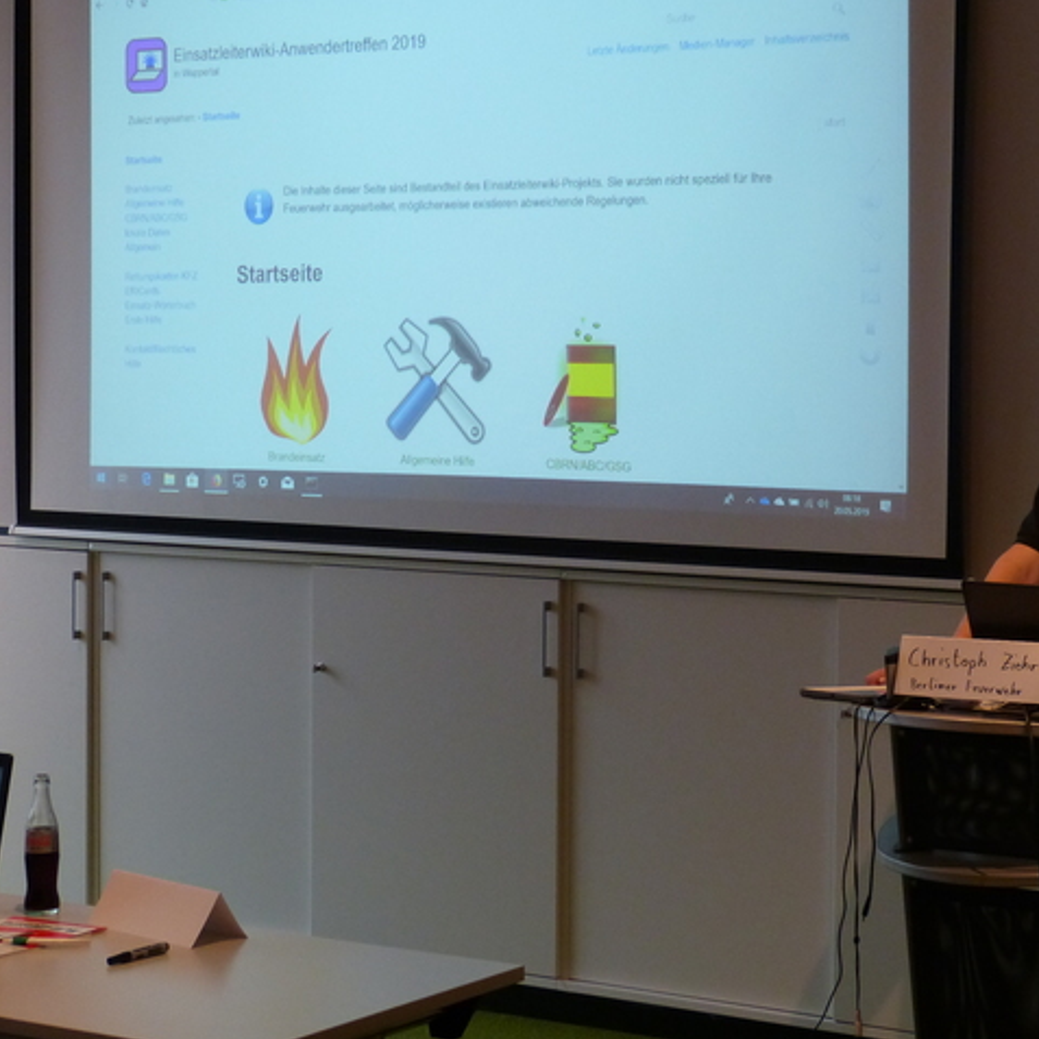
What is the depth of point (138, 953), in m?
4.68
